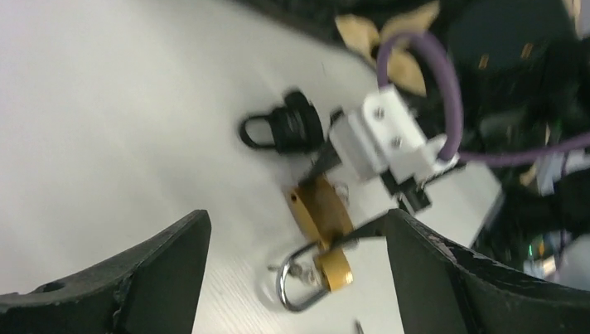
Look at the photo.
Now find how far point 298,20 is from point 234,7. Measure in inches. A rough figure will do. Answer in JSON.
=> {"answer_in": 3}
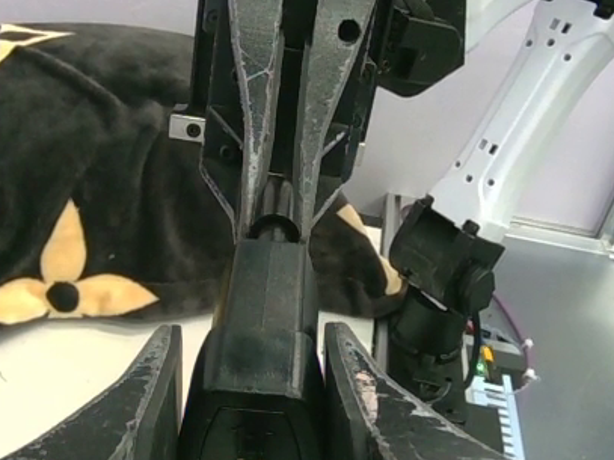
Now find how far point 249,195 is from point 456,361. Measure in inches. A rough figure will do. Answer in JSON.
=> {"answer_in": 19}
